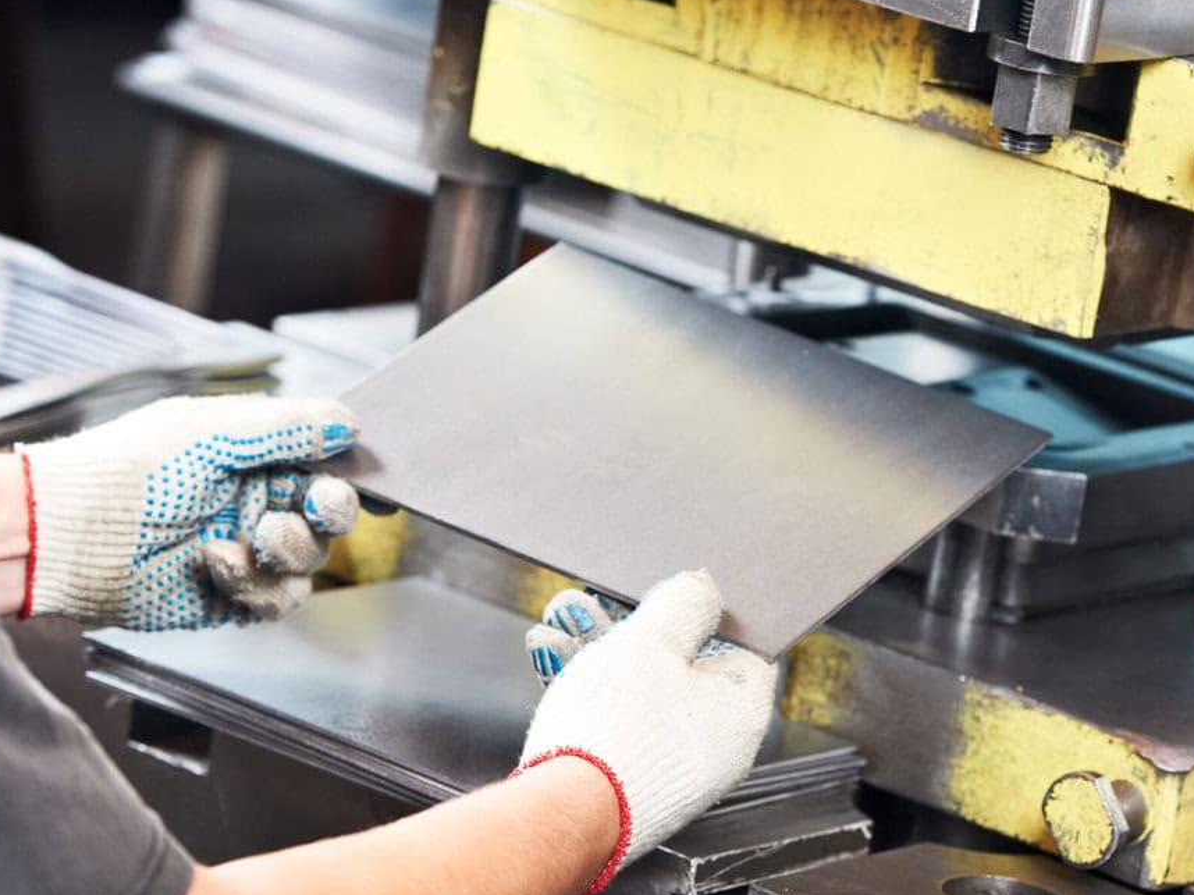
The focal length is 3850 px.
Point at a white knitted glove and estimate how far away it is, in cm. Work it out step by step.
Position in the image: (187, 512)
Endpoints: (27, 556), (351, 446)
Size in pixels = √((351 − 27)² + (556 − 446)²) = 342 px
Actual size ≈ 17.9 cm
Depth = focal length × actual size ÷ size in pixels = 3850 × 17.9 ÷ 342 = 201.5 cm
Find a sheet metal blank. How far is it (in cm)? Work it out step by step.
Position in the image: (672, 446)
Endpoints: (351, 394), (981, 493)
Size in pixels = √((981 − 351)² + (493 − 394)²) = 638 px
Actual size ≈ 33.7 cm
Depth = focal length × actual size ÷ size in pixels = 3850 × 33.7 ÷ 638 = 203.4 cm
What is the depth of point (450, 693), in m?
2.034
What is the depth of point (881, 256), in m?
2.034
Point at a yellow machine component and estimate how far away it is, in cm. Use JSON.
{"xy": [928, 134], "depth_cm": 200.1}
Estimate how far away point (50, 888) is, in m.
1.588
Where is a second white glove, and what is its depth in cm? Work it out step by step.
Position in the image: (656, 711)
Endpoints: (594, 894), (699, 571)
Size in pixels = √((699 − 594)² + (894 − 571)²) = 340 px
Actual size ≈ 16.6 cm
Depth = focal length × actual size ÷ size in pixels = 3850 × 16.6 ÷ 340 = 188.0 cm
